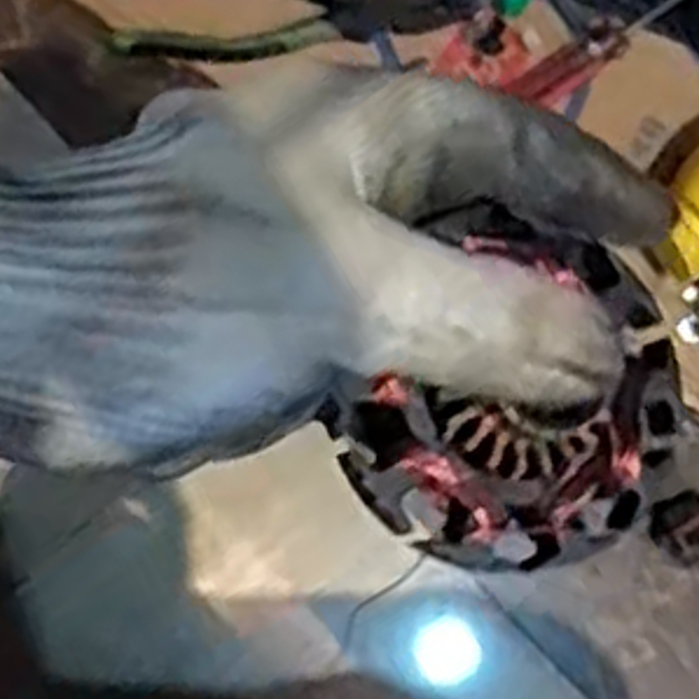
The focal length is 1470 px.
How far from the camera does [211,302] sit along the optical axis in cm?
26.0

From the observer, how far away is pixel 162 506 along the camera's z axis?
77.5cm

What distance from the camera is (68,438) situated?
277 millimetres

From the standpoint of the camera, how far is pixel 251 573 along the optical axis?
2.582 feet

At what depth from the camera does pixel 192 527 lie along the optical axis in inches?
30.72

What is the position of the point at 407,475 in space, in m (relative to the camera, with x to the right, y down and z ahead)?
(0.012, 0.026, 0.314)

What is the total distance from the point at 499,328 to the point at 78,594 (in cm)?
54.4

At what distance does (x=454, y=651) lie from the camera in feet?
2.608

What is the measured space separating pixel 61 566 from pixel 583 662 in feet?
0.916

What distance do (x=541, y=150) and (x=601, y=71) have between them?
541 millimetres

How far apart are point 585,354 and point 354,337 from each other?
0.158 ft

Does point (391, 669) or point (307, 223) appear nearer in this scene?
point (307, 223)

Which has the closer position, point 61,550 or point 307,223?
point 307,223

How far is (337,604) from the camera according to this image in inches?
31.18

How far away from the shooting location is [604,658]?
802mm

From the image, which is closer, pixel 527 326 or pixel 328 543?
pixel 527 326

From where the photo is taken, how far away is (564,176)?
32.1 cm

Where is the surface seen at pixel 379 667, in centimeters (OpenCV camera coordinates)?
(1.5, 16.7, 79.6)

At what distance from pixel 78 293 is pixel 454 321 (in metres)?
0.070

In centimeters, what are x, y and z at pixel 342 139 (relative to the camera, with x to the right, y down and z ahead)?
(-0.1, -4.1, 28.7)

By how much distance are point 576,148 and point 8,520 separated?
52.4 centimetres
